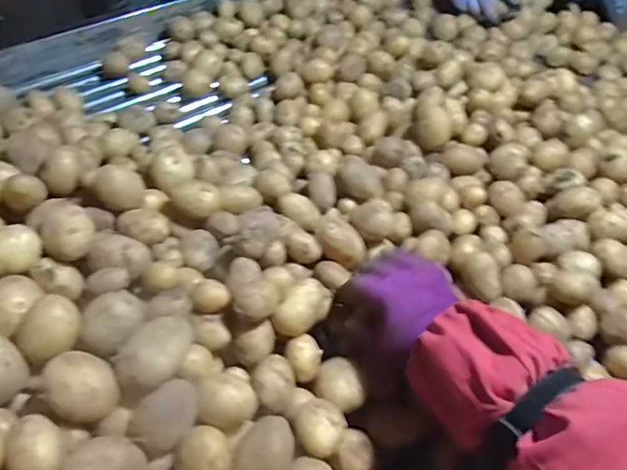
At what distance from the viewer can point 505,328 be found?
38.2 cm

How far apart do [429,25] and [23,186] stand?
79.1cm

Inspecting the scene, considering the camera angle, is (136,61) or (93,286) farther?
(136,61)

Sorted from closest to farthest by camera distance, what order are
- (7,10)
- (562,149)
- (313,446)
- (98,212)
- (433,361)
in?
(433,361) < (313,446) < (98,212) < (562,149) < (7,10)

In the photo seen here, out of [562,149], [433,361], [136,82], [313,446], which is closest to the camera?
[433,361]

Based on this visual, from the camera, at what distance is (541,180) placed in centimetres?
65.8

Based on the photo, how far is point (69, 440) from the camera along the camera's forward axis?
39.6 cm

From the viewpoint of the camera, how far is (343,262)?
553 mm

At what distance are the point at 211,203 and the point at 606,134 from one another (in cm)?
62.8

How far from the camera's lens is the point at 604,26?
0.988 meters

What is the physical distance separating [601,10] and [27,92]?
1.084m

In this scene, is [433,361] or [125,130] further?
[125,130]

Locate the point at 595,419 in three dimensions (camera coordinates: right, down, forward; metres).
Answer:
(0.176, 0.115, 0.309)

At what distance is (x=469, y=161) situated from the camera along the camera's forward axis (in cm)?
70.0

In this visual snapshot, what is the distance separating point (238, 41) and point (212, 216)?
17.19 inches

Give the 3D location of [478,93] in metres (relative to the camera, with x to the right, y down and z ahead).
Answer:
(0.245, -0.209, 0.736)

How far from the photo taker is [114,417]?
42.1 cm

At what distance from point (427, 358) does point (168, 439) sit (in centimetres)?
21.8

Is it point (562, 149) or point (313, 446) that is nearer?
point (313, 446)

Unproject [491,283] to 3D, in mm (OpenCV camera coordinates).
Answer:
(198, 54, 552)

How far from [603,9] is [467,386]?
988mm

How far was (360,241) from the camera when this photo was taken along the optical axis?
559 millimetres

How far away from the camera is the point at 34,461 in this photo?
363 millimetres
